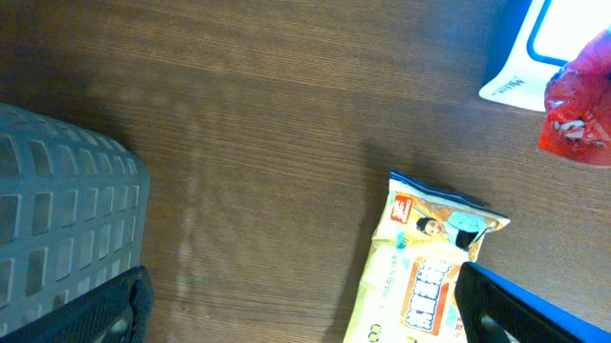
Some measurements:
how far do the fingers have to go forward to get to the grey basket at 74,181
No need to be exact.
112 millimeters

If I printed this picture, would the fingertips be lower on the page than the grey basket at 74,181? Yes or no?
yes

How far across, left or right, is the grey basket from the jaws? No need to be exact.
left by 157 millimeters

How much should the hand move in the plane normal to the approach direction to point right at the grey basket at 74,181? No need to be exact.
left by 157 millimeters / down by 25 millimeters

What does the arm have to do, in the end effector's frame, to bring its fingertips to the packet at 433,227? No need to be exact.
right by 127 millimeters / down by 113 millimeters / forward by 183 millimeters

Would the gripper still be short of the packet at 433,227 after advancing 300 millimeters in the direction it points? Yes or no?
no

